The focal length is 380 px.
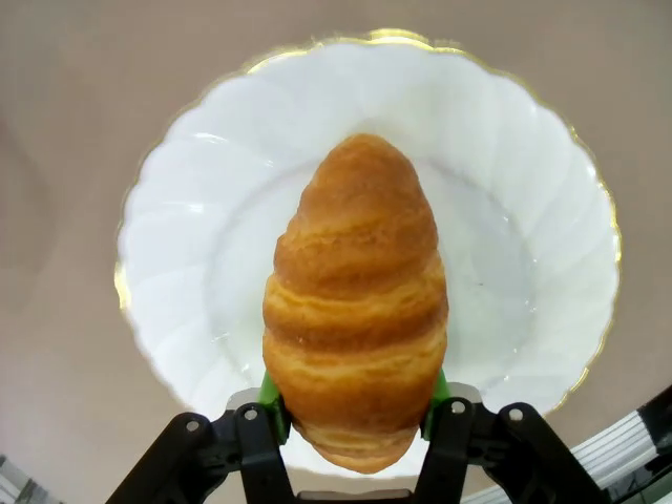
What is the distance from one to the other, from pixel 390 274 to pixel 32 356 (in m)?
0.274

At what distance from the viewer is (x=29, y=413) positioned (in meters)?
0.254

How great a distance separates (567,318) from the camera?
5.70 inches

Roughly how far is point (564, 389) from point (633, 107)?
13.5 cm

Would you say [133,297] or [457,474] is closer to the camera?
[457,474]

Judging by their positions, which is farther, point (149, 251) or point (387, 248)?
point (149, 251)

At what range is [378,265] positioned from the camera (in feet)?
0.321

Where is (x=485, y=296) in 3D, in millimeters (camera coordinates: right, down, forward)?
(62, 15, 149)

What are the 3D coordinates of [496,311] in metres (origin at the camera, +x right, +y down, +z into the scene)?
(0.069, 0.022, 0.152)

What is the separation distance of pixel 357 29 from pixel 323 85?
25 mm

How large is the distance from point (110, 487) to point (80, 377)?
0.193m

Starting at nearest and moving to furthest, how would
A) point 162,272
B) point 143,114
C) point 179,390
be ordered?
point 143,114 → point 162,272 → point 179,390

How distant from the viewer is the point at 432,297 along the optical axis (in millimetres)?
101

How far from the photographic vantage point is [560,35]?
0.334 feet

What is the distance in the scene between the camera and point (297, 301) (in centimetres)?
10.4

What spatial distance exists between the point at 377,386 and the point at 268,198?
0.249ft

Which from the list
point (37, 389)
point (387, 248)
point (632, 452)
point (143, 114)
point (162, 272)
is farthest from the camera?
point (632, 452)

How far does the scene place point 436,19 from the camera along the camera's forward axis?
10.6cm

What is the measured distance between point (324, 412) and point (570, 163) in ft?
0.378

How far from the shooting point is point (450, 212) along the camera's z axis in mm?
133

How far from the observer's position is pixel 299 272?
0.340ft

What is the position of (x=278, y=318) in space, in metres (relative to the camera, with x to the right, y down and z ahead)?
(-0.017, 0.017, 0.107)
